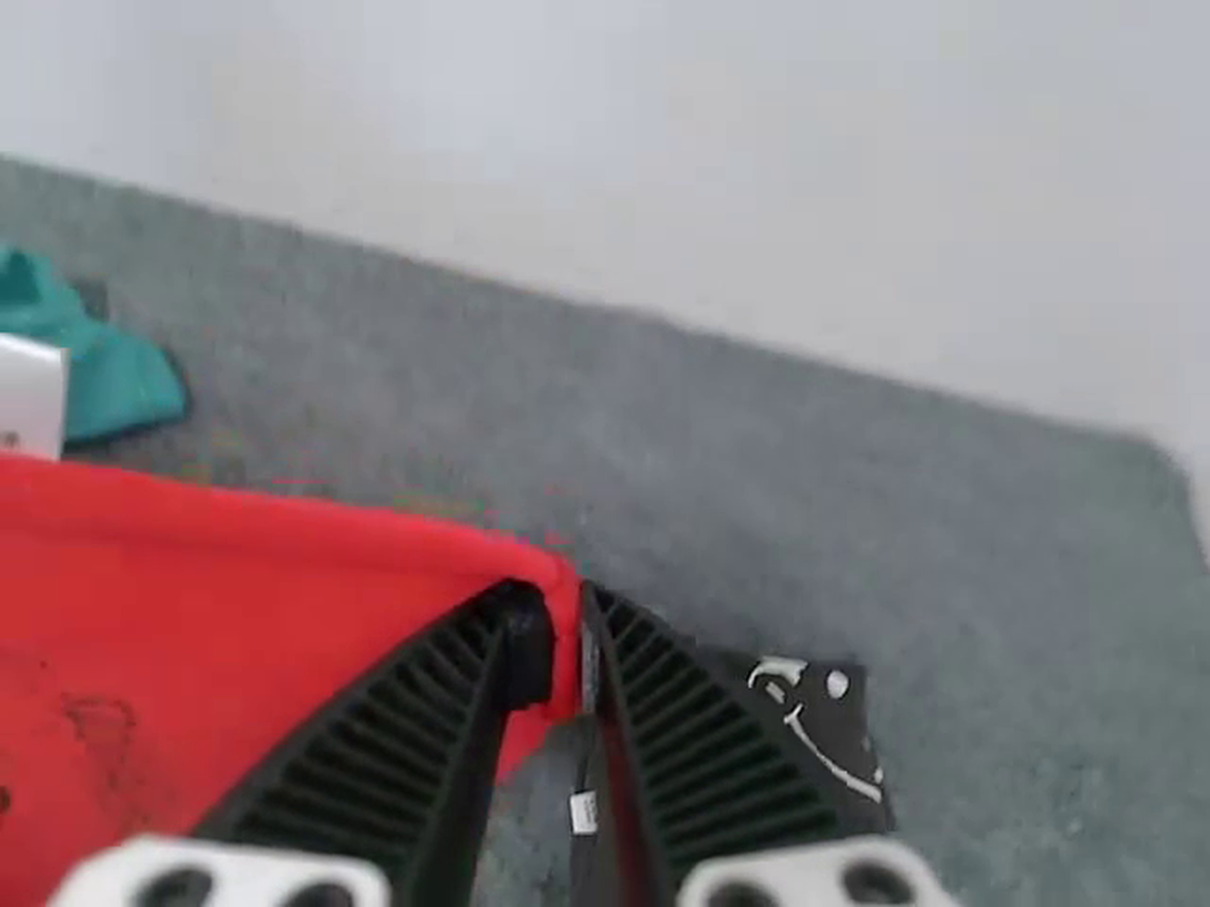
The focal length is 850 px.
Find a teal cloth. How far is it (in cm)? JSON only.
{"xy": [95, 361], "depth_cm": 39.6}
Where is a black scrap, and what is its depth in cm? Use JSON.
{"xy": [813, 709], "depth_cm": 40.1}
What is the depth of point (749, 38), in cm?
42.0
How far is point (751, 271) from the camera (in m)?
0.536
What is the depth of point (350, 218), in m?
0.520
